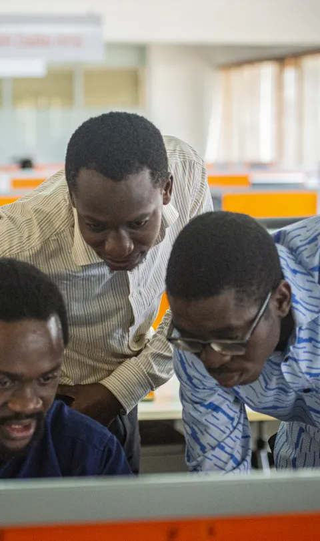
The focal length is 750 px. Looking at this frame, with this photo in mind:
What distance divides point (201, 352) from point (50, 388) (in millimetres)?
310

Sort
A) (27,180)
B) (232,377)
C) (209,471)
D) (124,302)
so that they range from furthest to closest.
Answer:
(27,180) > (124,302) > (209,471) > (232,377)

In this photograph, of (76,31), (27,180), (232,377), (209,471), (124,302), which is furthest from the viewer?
(76,31)

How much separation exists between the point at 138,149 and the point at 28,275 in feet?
1.04

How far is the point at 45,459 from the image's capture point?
136 cm

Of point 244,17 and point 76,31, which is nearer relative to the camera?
point 76,31

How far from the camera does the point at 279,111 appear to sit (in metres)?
12.1

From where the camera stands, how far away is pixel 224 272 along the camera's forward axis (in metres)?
1.12

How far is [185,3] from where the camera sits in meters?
11.2

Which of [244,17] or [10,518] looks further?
[244,17]

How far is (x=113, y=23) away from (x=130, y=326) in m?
10.1

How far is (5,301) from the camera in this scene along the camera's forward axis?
1.29 meters

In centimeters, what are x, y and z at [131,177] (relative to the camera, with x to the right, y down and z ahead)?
(-5, -17, 136)

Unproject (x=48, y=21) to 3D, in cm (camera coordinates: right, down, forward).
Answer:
(-111, -247, 739)

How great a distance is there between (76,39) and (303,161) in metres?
5.36

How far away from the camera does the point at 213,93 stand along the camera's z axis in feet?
46.9

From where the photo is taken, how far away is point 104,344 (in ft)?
5.69

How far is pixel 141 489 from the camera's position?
0.60 metres

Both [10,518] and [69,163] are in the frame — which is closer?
[10,518]

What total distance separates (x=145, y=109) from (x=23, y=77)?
2.29m

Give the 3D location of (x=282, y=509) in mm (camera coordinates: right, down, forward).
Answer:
(100, 196, 613)

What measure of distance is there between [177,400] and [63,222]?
2.19ft

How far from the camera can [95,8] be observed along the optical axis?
1084 centimetres
